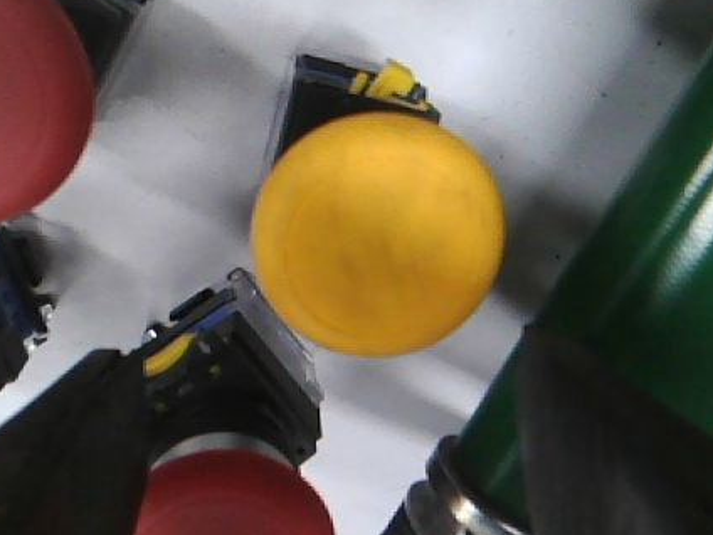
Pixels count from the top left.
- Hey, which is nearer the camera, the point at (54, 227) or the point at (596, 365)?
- The point at (596, 365)
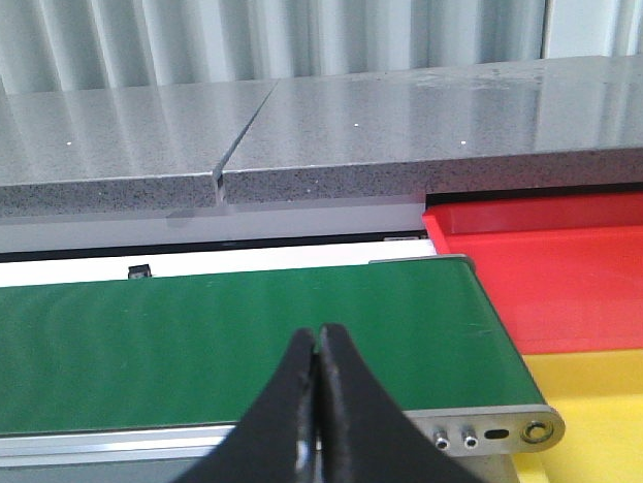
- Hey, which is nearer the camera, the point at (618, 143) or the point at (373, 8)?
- The point at (618, 143)
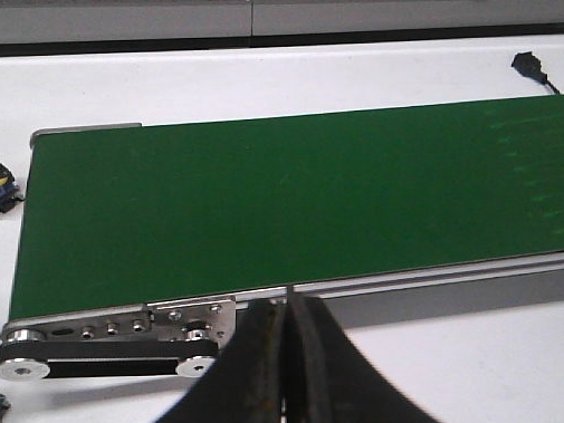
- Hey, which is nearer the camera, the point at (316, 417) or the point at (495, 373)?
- The point at (316, 417)
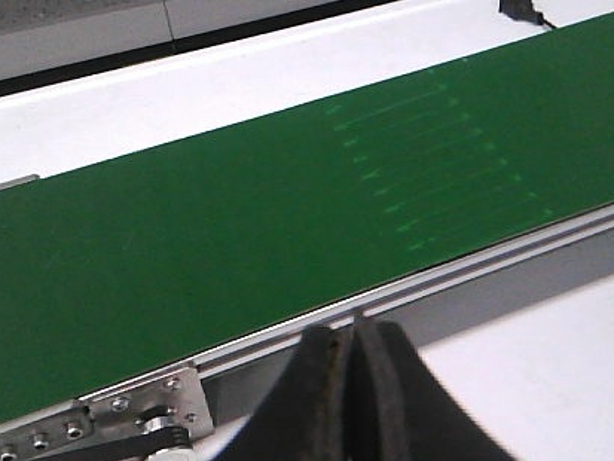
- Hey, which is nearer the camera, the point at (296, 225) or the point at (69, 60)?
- The point at (296, 225)
